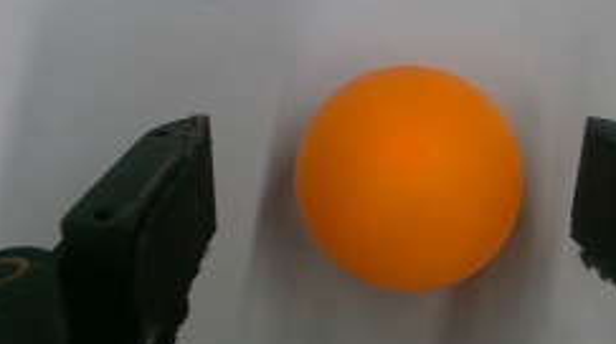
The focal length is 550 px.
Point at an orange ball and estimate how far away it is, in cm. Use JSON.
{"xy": [409, 165], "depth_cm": 8.7}
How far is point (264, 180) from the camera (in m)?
0.130
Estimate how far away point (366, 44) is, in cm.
13.1
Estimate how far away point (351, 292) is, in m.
0.124
